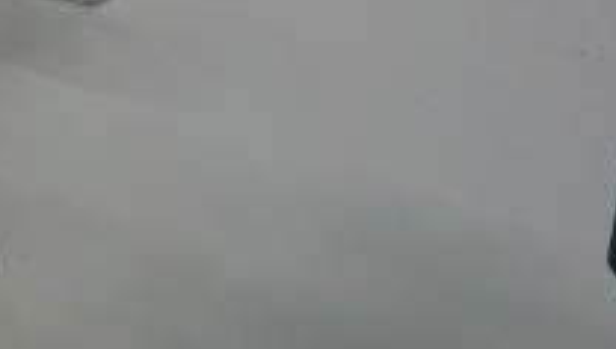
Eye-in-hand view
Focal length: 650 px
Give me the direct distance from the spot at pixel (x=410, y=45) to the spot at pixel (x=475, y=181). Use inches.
2.3
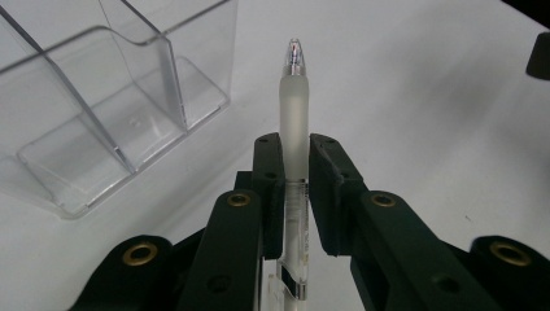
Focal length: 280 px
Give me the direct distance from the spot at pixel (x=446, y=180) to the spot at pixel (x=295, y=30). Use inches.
6.9
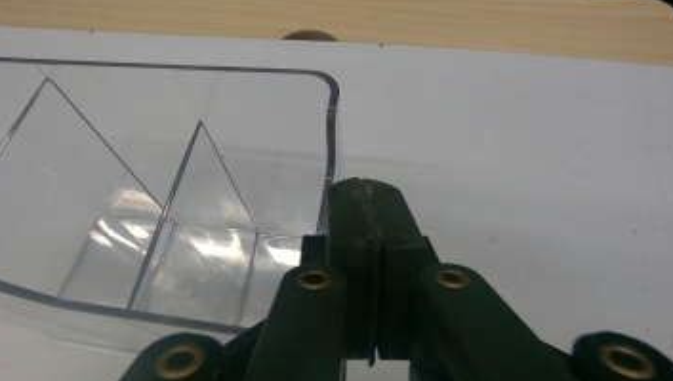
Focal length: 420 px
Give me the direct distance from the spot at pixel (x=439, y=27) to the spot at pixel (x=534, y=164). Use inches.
5.3
